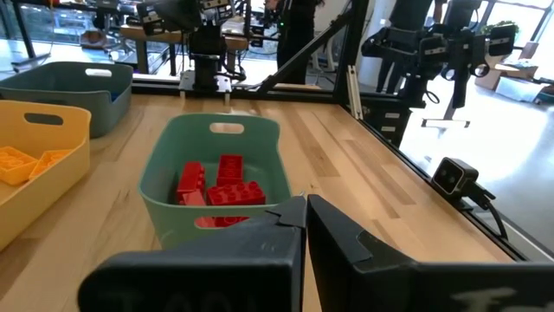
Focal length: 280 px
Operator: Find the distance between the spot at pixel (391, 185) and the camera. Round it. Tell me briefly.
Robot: Somewhere near 17 inches.
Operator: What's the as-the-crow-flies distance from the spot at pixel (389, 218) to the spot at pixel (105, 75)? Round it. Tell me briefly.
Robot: That's roughly 24 inches.
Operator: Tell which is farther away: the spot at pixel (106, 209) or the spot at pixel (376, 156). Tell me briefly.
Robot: It's the spot at pixel (376, 156).
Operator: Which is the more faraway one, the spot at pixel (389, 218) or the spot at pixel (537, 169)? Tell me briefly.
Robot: The spot at pixel (537, 169), I'd say.
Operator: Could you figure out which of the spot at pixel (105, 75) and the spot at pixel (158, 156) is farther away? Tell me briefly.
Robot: The spot at pixel (105, 75) is deeper.
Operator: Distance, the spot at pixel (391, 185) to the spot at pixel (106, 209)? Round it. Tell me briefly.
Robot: approx 15 inches
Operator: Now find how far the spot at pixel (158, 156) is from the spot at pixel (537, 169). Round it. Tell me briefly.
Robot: 143 inches
